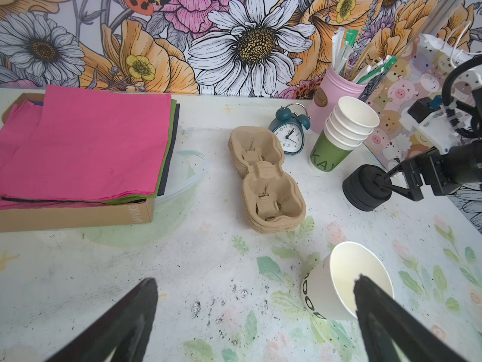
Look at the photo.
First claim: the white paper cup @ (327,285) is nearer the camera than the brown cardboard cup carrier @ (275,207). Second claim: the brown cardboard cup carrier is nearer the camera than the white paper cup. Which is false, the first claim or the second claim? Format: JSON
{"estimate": "the second claim"}

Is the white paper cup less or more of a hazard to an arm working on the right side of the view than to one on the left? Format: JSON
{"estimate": "more"}

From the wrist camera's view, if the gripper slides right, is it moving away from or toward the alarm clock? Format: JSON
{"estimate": "toward"}

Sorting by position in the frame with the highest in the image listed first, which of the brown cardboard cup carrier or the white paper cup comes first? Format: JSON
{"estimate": "the brown cardboard cup carrier"}

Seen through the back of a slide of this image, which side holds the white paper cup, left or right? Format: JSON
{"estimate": "left"}

